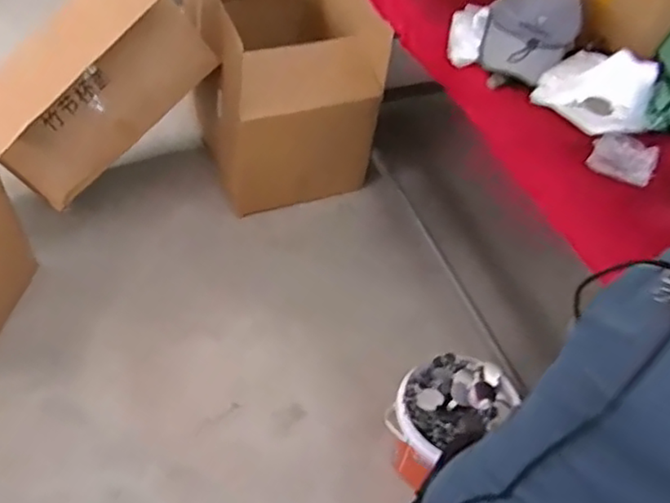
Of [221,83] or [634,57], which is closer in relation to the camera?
[634,57]

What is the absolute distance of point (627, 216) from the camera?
3.943 feet

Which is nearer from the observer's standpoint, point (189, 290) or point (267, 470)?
point (267, 470)

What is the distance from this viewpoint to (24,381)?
58.38 inches

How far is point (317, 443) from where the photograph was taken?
1.490 meters

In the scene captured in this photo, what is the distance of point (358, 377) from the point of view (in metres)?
1.566

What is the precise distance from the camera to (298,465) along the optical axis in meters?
1.465

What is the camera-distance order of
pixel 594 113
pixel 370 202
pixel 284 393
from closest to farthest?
pixel 594 113, pixel 284 393, pixel 370 202

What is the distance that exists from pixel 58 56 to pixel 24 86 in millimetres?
105

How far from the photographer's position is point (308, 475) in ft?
4.753

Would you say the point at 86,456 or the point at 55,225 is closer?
the point at 86,456

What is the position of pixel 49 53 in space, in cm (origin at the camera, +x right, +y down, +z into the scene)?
(-66.4, -45.9, 138.2)

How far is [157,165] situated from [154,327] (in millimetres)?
613

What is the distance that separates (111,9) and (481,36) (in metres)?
0.815

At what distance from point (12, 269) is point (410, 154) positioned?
1.200m

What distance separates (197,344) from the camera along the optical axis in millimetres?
1604

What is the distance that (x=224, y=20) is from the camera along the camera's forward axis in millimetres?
1602

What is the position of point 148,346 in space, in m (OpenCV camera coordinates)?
(-0.497, 0.253, 1.576)

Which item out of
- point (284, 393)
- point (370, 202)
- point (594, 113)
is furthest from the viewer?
point (370, 202)

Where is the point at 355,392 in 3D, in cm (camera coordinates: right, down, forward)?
(4.8, 35.8, 154.6)

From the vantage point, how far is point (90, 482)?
56.02 inches

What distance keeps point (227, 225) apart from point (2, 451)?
85.7cm

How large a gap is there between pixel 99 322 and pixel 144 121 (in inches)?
22.35
